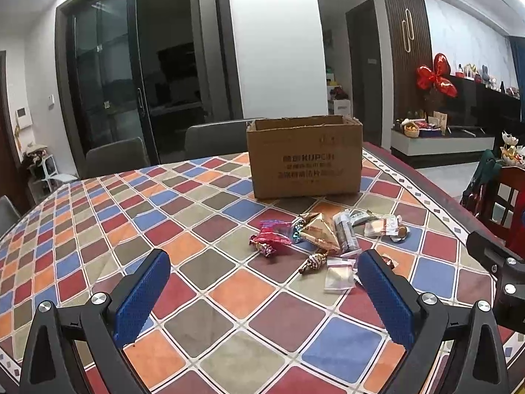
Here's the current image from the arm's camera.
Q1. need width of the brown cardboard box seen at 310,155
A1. My estimate is 22.4 centimetres.

